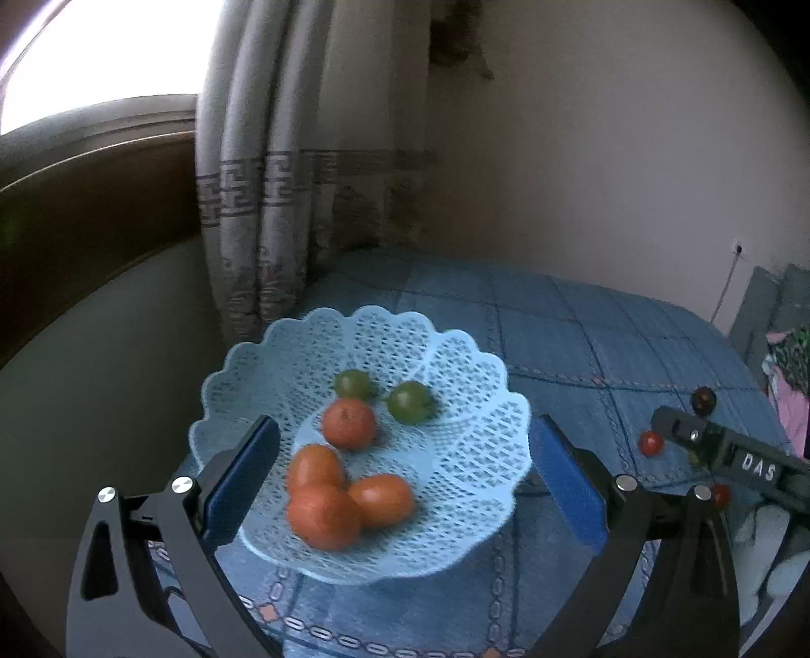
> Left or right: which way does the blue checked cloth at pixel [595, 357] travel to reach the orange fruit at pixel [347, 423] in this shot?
left
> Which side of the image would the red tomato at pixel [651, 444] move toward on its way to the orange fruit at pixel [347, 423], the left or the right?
left
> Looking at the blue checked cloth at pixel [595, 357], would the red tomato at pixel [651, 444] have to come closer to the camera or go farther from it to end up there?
farther
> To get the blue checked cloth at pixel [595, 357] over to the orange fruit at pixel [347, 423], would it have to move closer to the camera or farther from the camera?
closer
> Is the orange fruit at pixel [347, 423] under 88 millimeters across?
yes
